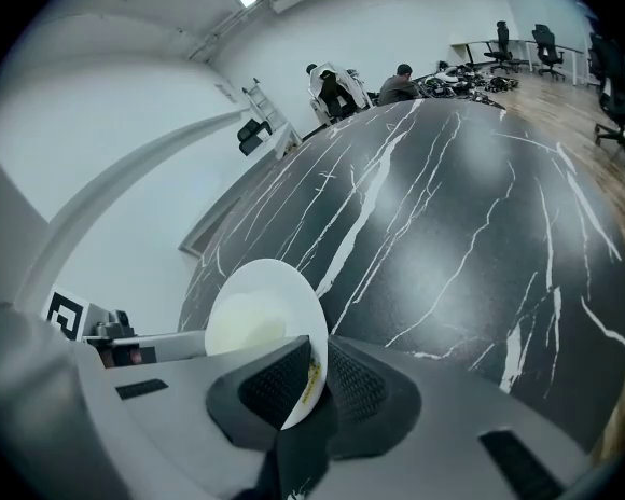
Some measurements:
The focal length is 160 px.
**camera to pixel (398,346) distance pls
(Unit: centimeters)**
Approx. 8.3 cm.

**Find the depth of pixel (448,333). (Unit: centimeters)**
Approx. 7.0 cm.

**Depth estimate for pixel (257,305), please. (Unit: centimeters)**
Approx. 14.1 cm.

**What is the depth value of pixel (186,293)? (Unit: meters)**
Approx. 0.393 m.

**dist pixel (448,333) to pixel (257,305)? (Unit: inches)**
Approx. 5.8 in.

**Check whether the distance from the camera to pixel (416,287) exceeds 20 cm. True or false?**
False.

